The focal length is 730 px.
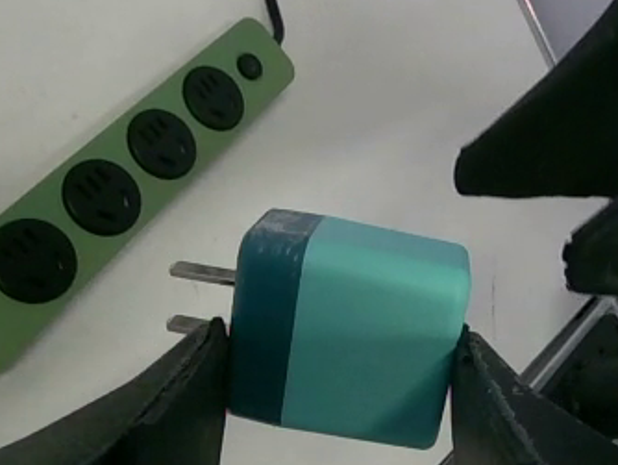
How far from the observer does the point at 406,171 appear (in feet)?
1.718

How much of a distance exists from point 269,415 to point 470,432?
4.5 centimetres

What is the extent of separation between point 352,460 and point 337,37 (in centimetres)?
28.7

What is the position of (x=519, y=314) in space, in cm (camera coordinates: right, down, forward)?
(16.7, 6.5, 56.2)

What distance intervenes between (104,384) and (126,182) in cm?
9.6

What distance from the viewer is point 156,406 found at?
0.100 metres

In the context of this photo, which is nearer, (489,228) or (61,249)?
(61,249)

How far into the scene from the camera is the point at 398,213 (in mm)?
505

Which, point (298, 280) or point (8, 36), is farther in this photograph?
point (8, 36)

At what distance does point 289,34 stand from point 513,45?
273 millimetres

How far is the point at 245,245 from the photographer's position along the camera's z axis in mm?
141

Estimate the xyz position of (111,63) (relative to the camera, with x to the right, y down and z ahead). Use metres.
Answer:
(-0.104, -0.090, 0.400)

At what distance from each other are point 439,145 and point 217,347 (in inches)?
17.61

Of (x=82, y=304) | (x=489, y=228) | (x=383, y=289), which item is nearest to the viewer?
(x=383, y=289)

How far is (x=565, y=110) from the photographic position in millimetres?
210

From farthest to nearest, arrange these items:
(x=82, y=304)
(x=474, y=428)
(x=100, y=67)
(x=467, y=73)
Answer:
(x=467, y=73) → (x=100, y=67) → (x=82, y=304) → (x=474, y=428)

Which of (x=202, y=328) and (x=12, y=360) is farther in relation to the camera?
(x=12, y=360)

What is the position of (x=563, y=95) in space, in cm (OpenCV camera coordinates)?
(7.5, -4.0, 20.8)

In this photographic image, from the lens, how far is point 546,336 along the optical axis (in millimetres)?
577

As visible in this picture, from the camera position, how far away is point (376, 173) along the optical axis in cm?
50.3

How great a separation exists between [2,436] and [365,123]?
0.305m

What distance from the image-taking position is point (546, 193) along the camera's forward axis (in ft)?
0.713

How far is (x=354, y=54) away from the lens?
523mm
